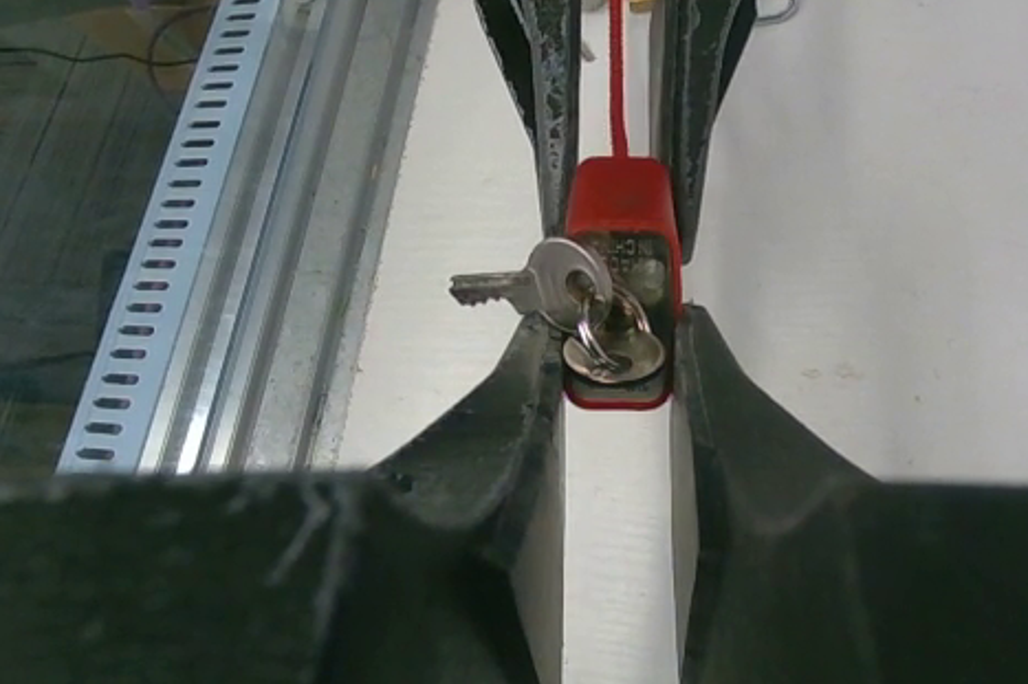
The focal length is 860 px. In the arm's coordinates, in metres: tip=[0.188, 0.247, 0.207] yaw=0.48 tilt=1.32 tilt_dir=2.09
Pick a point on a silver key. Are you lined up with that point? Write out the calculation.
Silver key: pixel (564, 273)
Spot straight below the gripper: (624, 325)
Gap right in the picture: about -0.005 m
Gap up in the picture: about -0.001 m
Picture right, in the arm's axes = (cos(yaw), sin(yaw)) = (cos(0.48), sin(0.48)) = (0.887, 0.462)
Picture up, in the arm's axes = (-sin(yaw), cos(yaw)) = (-0.462, 0.887)
Move = gap right * picture right + gap up * picture up = -0.005 * (0.887, 0.462) + (-0.001) * (-0.462, 0.887) = (-0.004, -0.003) m
New position = tip + move = (0.188, 0.247) + (-0.004, -0.003) = (0.184, 0.244) m
Length of the move = sqrt((-0.004)^2 + (-0.003)^2) = 0.005 m
Lined up (within 0.02 m)? 0.005 < 0.02, so yes
